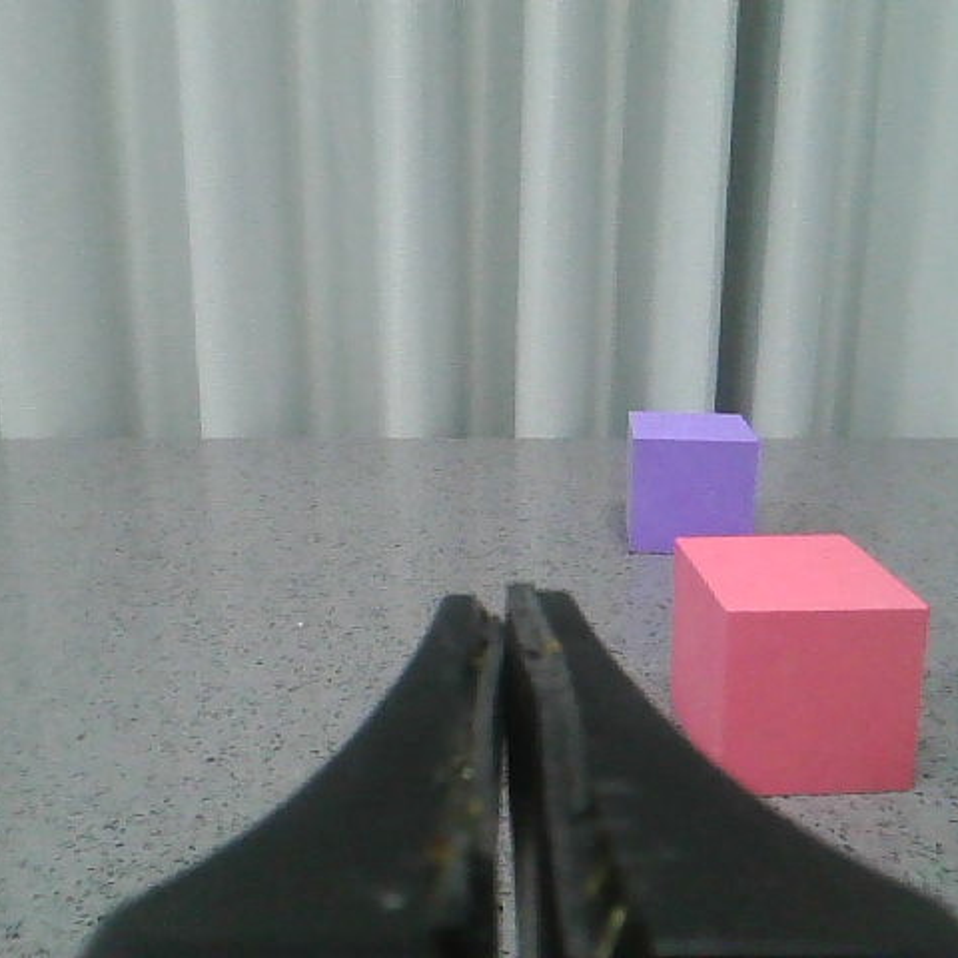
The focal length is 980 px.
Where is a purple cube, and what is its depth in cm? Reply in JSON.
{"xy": [695, 460], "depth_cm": 47.7}
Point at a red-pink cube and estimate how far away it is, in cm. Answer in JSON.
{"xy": [799, 639], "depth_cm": 28.5}
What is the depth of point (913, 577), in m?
0.463
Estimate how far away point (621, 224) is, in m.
0.706
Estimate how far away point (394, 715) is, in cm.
8.4
